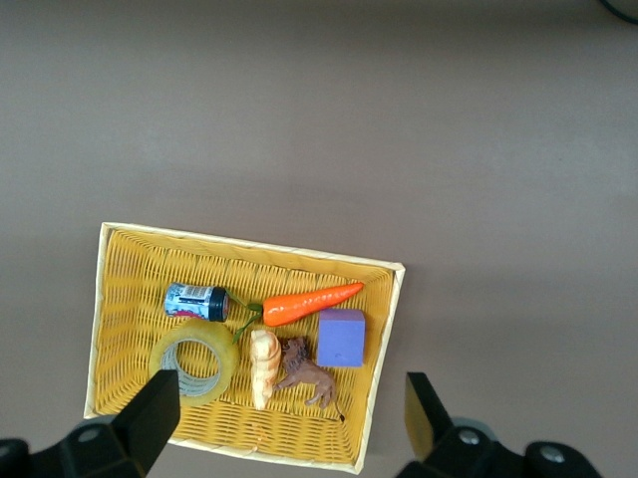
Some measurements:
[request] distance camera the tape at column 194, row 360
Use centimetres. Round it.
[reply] Maybe 57 cm.
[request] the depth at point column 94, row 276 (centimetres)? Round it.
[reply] That's 57 cm.
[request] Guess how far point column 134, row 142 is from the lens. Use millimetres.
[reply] Maybe 545 mm.
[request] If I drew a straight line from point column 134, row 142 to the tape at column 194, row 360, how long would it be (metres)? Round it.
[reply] I'd say 0.33 m.
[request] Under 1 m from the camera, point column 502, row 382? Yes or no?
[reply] yes
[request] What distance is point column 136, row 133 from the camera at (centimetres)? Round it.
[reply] I'd estimate 54 cm.
